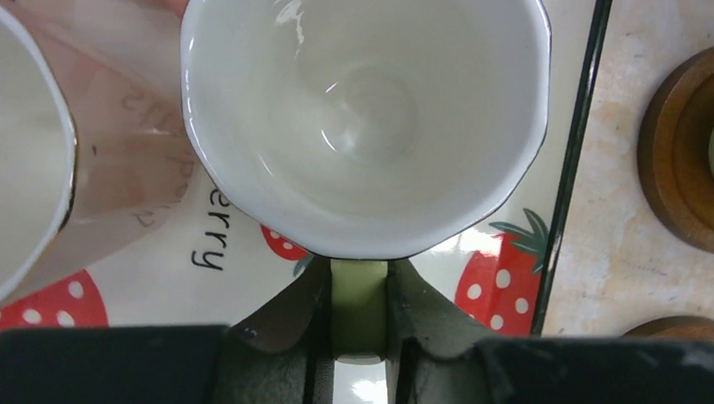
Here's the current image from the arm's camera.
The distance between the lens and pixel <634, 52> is twenty-one centimetres.
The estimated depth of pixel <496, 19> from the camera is ten centimetres.
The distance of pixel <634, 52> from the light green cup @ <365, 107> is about seventeen centimetres.
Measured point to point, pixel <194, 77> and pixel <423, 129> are six centimetres apart.
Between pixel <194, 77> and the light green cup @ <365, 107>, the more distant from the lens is the light green cup @ <365, 107>.
